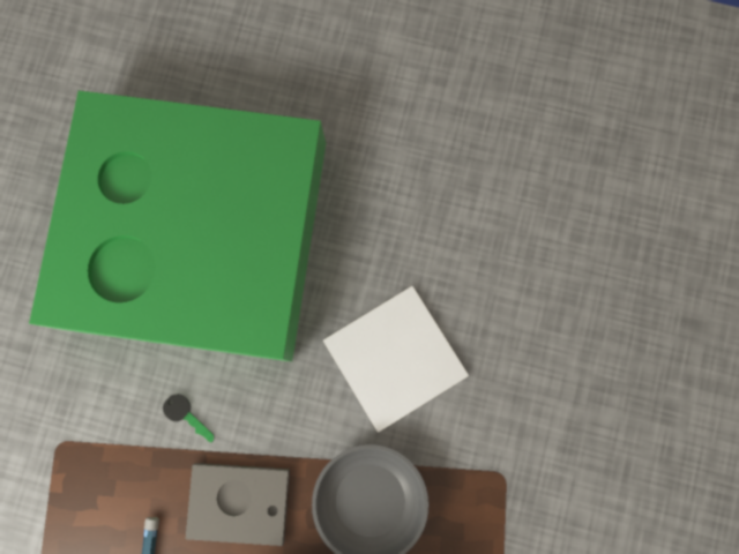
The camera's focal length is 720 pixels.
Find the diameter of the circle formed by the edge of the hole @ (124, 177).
4.2 centimetres.
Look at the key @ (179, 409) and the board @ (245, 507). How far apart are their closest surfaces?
1.7 centimetres.
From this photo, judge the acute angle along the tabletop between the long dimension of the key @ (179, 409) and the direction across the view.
42 degrees.
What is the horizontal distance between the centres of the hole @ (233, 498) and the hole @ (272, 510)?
3.1 centimetres.
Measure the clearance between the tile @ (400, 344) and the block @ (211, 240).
2.3 centimetres.
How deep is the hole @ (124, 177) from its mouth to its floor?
0.7 centimetres.
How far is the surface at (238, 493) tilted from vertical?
90 degrees.
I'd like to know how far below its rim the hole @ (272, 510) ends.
0.5 centimetres.
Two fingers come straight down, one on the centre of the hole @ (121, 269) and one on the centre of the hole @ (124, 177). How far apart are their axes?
7.1 centimetres.
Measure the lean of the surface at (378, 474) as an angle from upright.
90 degrees.
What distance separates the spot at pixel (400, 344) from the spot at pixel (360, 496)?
12.2 centimetres.
